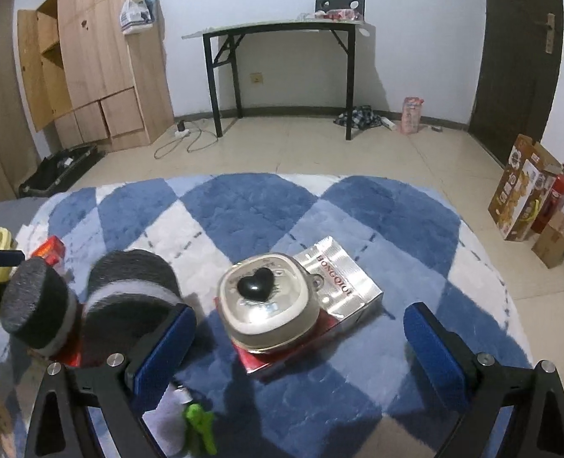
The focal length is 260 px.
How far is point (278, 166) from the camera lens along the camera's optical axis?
131.6 cm

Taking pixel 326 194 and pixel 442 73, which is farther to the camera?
pixel 442 73

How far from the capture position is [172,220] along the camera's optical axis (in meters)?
0.266

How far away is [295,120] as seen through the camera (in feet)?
5.761

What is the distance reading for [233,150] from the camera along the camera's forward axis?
1.476 m

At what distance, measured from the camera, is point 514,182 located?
76.0cm

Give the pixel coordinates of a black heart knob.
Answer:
[257, 285]

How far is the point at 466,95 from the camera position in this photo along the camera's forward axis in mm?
1495

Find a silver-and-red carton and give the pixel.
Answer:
(344,284)

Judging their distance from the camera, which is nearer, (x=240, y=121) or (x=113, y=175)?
(x=113, y=175)

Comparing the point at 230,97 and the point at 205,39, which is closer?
the point at 205,39

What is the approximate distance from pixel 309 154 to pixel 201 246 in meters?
1.255

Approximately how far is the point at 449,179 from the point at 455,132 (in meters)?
0.833

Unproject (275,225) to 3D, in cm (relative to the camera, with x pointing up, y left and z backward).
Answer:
(0.3, 0.6, -25.6)

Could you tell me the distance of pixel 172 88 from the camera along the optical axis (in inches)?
70.37

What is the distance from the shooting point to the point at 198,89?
5.900 ft

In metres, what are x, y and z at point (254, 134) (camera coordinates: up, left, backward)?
(0.621, 0.187, -1.620)

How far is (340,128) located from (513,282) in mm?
1411

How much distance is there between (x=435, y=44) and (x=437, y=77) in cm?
28.6
